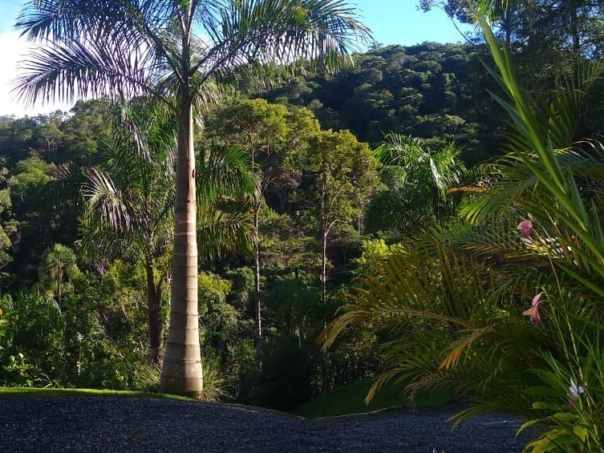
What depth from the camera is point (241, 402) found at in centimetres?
1357

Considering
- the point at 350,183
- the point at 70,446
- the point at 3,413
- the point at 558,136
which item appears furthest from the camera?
the point at 350,183

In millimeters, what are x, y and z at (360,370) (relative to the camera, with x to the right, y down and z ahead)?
(1152, 2869, 15335)

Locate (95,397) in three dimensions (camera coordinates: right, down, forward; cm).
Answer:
(-254, 210, 912)

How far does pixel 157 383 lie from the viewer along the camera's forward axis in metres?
12.0

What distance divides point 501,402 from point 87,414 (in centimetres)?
555

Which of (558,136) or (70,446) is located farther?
(70,446)

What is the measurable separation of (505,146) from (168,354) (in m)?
7.58

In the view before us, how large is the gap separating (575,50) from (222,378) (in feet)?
29.2

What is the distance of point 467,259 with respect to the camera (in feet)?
11.7

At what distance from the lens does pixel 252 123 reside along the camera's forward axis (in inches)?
813

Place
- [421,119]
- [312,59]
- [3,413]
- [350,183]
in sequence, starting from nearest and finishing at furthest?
[3,413] → [312,59] → [350,183] → [421,119]

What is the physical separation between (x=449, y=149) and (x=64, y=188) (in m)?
6.78

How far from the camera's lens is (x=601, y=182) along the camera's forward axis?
126 inches

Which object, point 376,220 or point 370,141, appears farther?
point 370,141

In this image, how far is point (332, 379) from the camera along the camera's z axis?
15.5 m

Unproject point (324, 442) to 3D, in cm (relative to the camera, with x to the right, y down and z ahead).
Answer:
(19, 195, 690)

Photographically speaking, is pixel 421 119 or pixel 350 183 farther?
pixel 421 119

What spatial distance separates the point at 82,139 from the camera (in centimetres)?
3475

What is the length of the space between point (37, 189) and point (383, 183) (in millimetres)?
9101

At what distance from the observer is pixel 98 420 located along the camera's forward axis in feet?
24.3

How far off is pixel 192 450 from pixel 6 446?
5.24 feet

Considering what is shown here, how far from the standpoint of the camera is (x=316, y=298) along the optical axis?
16.0 m
